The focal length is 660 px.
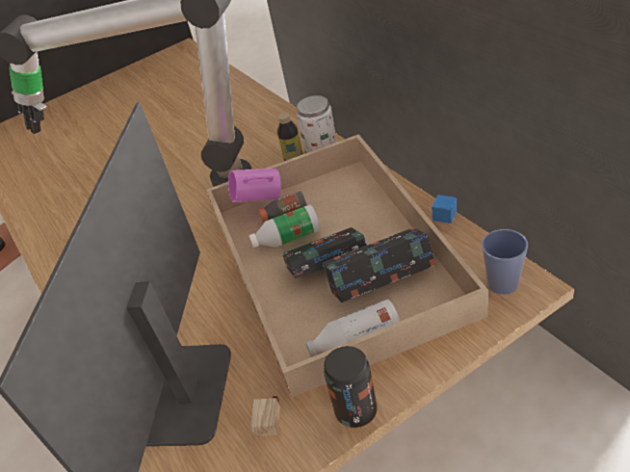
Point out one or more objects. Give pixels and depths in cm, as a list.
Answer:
- block (444, 209): 143.1 cm
- mug (254, 185): 150.1 cm
- box (322, 251): 135.0 cm
- bottle (282, 206): 153.3 cm

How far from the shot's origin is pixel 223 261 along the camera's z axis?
148.8cm

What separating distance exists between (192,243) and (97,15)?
558 mm

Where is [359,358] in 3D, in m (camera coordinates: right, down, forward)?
(0.072, 0.197, 1.050)

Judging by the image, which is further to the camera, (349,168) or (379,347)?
(349,168)

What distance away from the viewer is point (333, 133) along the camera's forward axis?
1.680 metres

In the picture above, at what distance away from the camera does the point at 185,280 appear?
1.290 meters

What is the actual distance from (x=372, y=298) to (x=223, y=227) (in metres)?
0.373

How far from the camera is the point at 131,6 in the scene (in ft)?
4.647

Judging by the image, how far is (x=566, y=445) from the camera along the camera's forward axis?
176.4 centimetres

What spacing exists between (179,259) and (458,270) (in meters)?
0.542

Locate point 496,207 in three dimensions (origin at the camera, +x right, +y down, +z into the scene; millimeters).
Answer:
(537, -83, 1955)

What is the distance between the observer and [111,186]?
101.4cm

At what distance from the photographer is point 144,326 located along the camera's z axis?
1.054 metres

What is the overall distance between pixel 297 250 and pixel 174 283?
0.948 ft

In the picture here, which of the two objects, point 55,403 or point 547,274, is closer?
point 55,403

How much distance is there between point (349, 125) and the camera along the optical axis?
248.8cm
